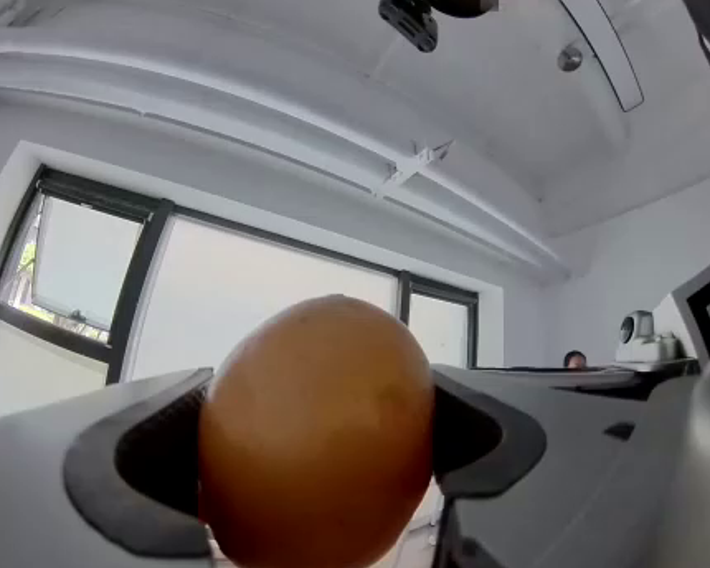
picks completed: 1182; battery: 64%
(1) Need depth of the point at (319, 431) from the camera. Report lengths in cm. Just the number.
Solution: 6.6
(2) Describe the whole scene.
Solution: A gripper with dark padded jaws holds a smooth, rounded orange-brown object up close. Behind it is a white room with dark-framed windows, pale blinds and beams along the ceiling. On the right, a white camera sits on a surface, and the top of a person's head is visible nearby.
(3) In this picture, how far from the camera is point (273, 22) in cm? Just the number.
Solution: 106.1
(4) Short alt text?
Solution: Gripper holding a rounded orange-brown object
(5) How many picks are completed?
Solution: 1182 picks have been completed.
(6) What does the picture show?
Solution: It shows a smooth orange-brown object held between two gripper jaws in a white room with windows.
